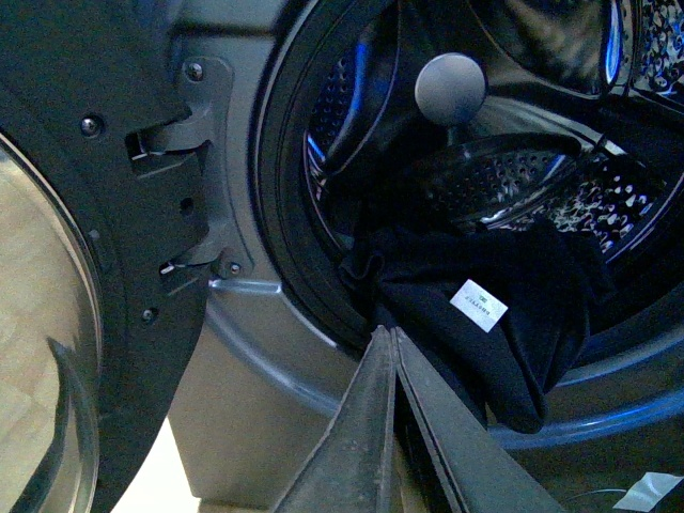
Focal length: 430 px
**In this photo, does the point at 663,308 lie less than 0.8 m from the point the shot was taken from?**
yes

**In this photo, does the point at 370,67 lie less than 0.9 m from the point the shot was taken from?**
yes

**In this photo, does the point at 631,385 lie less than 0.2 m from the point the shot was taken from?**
no

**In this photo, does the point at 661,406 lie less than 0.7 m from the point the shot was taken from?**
yes

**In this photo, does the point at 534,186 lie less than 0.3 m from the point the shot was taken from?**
no

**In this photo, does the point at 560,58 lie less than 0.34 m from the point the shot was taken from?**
no

